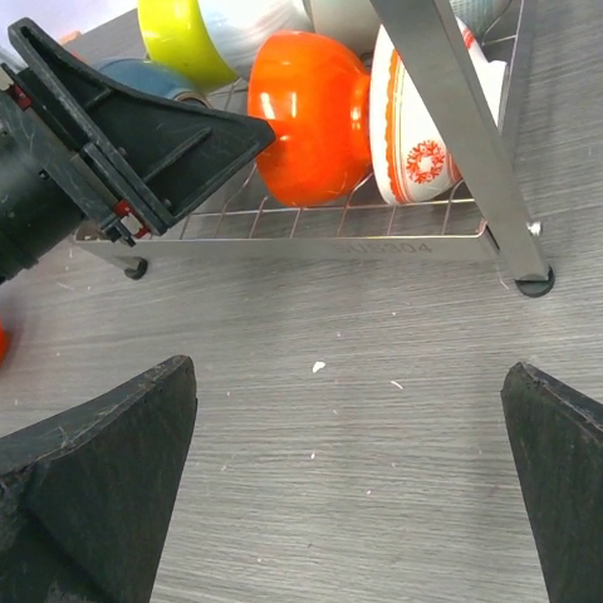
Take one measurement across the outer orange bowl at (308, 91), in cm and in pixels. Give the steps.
Real size ~ 10.0 cm
Edges: (306, 33), (311, 205)
Size in pixels = sqrt((311 - 306)**2 + (205 - 33)**2) = 172 px
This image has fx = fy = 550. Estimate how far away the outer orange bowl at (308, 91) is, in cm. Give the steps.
Distance = focal length * real size / size in pixels = 550 * 10.0 / 172 = 32.0 cm
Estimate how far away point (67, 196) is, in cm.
25.6
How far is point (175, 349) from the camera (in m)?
0.468
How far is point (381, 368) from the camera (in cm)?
36.9
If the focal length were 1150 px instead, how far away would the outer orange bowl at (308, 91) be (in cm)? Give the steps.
Distance = focal length * real size / size in pixels = 1150 * 10.0 / 172 = 66.9 cm
